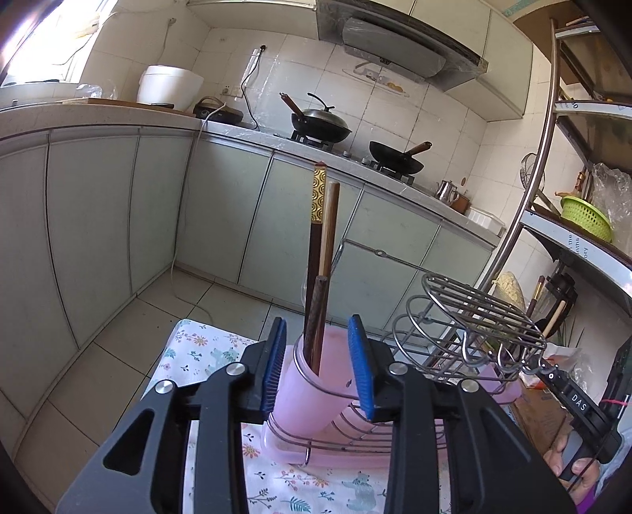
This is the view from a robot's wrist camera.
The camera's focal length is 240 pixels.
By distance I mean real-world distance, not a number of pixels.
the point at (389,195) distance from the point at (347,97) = 78.8cm
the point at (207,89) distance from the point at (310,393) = 176.9cm
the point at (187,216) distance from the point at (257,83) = 95.5cm
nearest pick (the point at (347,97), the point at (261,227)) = the point at (261,227)
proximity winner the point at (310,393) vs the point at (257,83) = the point at (310,393)
